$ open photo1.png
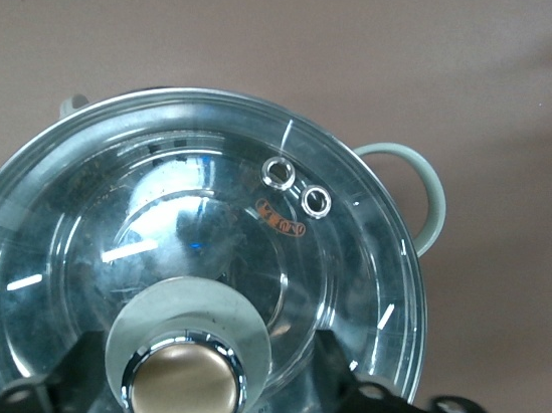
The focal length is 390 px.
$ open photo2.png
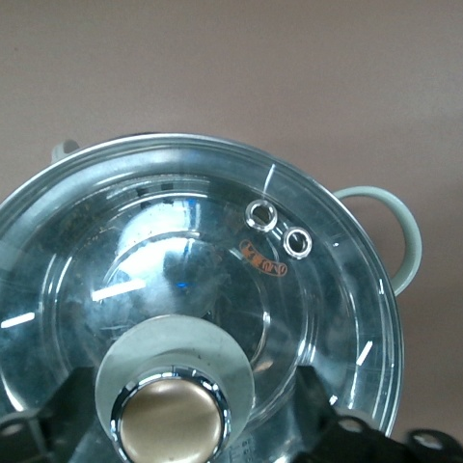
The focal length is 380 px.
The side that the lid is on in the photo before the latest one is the left.
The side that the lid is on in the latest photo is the left.
